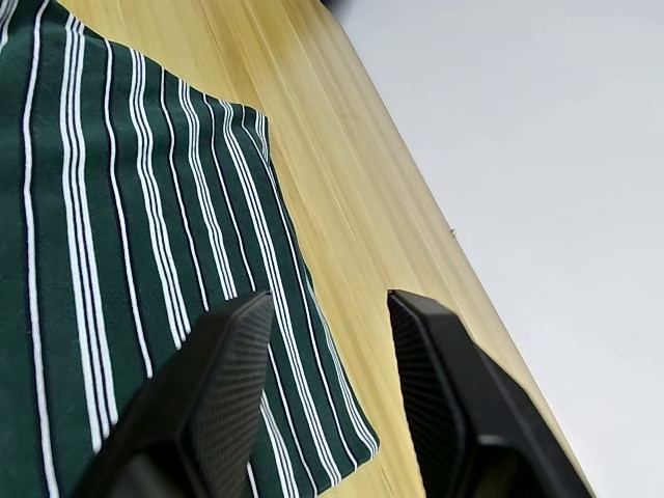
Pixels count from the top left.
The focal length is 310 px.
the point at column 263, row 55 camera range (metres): 0.397
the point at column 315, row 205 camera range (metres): 0.322
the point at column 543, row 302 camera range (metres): 0.567
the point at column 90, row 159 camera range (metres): 0.166
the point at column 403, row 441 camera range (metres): 0.252
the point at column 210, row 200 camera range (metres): 0.219
